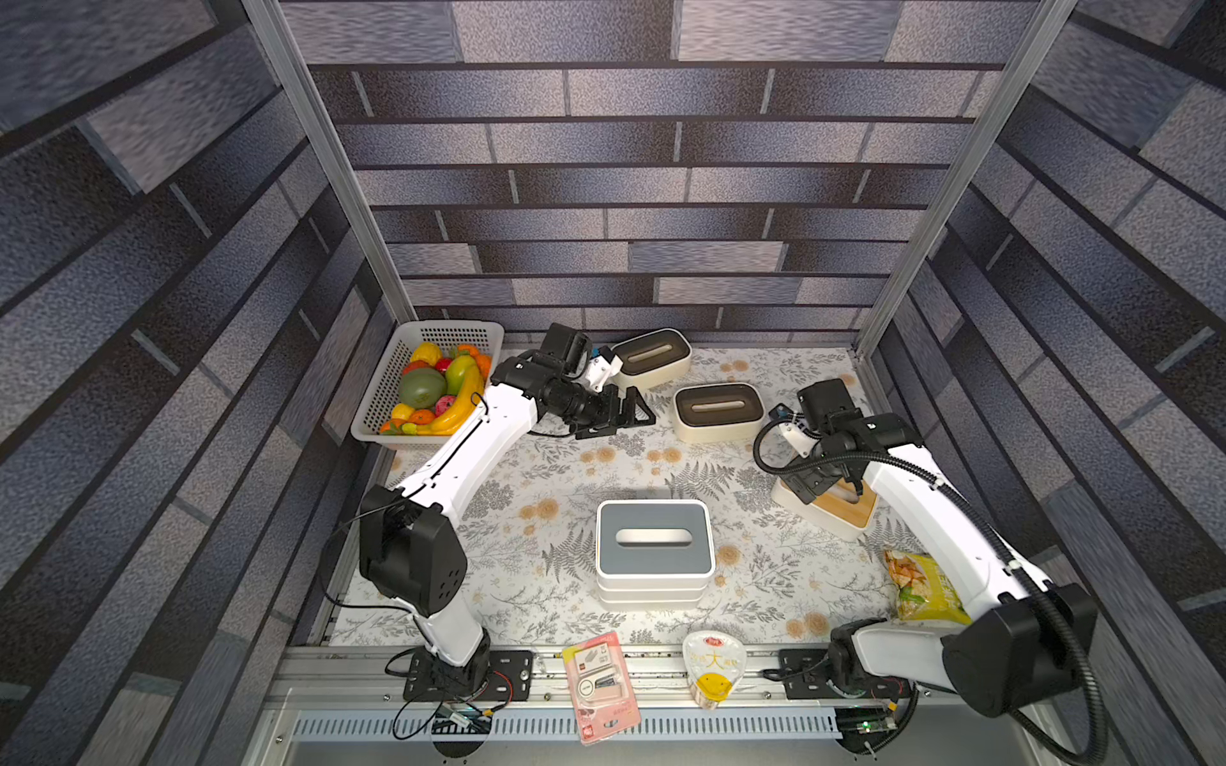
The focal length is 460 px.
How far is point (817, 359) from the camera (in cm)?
121.4
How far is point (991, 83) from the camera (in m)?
0.799
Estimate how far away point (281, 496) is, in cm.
75.9
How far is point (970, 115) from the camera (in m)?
0.843
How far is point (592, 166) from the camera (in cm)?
91.7
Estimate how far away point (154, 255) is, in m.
0.547
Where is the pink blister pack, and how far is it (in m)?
(605, 707), 0.723 m
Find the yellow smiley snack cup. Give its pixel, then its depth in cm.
(714, 660), 68.9 cm
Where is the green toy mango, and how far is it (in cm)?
(423, 388), 101.9 cm
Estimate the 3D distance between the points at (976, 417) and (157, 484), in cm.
127.3
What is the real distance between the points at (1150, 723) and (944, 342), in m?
0.648
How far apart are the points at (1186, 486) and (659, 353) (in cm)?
85.5
